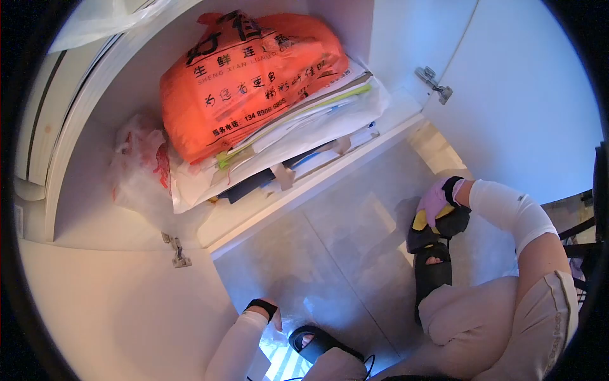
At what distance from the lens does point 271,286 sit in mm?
526

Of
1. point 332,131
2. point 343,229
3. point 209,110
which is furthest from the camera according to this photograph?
point 343,229

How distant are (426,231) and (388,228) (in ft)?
0.373

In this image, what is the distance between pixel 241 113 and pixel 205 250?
0.400 metres

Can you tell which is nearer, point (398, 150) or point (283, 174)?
point (283, 174)

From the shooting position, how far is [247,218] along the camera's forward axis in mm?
466

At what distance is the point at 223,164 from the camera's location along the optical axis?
0.320 meters

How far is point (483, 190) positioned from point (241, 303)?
27.01 inches

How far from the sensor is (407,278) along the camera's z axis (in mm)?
486

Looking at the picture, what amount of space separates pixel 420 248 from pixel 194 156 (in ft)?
1.893

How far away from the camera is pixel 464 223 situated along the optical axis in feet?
1.275

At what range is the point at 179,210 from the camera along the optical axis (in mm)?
314

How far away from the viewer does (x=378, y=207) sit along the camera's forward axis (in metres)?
0.556

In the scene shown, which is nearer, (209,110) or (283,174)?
(209,110)

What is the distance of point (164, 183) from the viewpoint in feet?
0.972

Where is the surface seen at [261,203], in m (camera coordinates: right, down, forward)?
(-0.121, 0.028, 0.460)

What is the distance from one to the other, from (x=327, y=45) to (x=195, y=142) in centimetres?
25.5

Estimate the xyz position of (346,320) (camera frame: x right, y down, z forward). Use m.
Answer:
(0.104, 0.376, 0.476)

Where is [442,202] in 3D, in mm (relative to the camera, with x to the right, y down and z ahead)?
(312, 27, 391)

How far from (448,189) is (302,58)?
1.212 feet

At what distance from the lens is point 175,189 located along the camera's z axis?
327 millimetres

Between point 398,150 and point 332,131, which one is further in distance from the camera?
point 398,150

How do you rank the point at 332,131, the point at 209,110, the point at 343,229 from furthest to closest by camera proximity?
the point at 343,229 > the point at 332,131 > the point at 209,110
